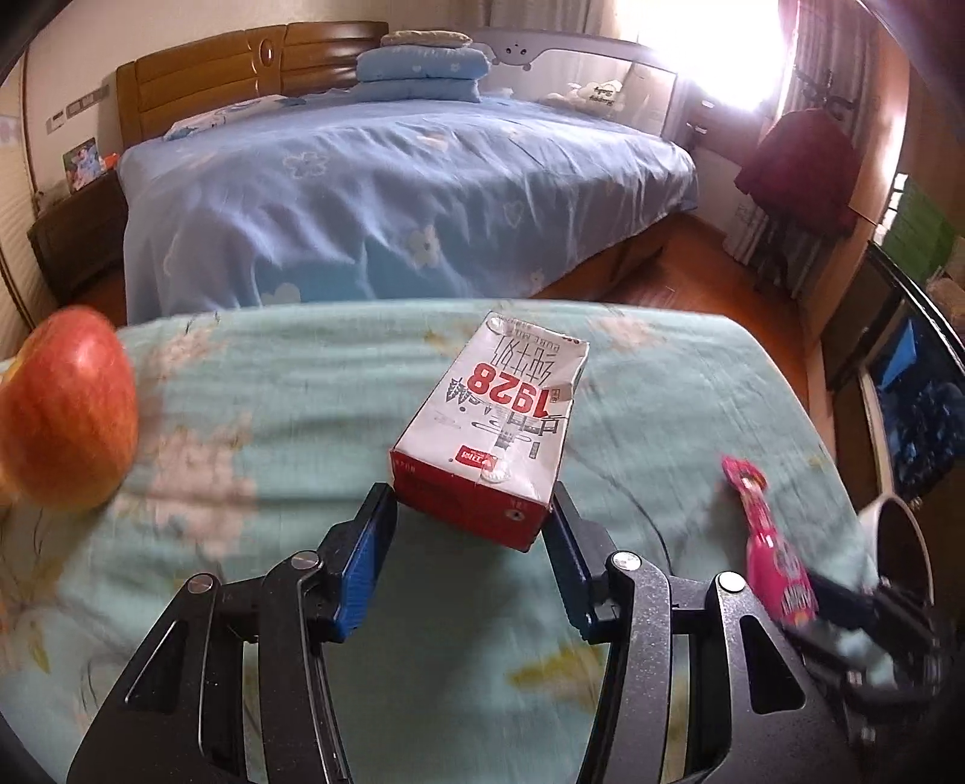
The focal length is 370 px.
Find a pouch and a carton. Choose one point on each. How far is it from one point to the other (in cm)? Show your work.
Pouch: at (766, 537), depth ≈ 11.2 cm
Carton: at (491, 422), depth ≈ 11.7 cm
Difference in the image plane ≈ 13.3 cm
Depth difference = 11.7 - 11.2 = 0.5 cm
Distance = sqrt(difference in the image plane^2 + depth difference^2) = sqrt(13.3^2 + 0.5^2) = 13.3 cm
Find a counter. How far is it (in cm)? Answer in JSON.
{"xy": [442, 623], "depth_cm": 10.4}
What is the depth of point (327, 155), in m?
0.268
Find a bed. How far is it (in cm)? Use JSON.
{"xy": [392, 199], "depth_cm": 28.9}
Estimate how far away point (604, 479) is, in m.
0.144
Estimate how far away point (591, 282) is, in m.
0.807
